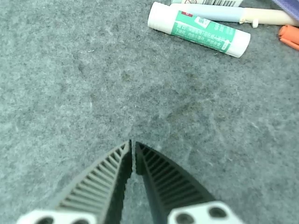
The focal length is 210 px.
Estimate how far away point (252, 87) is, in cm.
17.2
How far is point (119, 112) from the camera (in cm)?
15.8
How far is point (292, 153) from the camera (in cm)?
15.8
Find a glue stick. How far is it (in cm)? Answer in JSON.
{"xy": [198, 29], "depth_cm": 16.4}
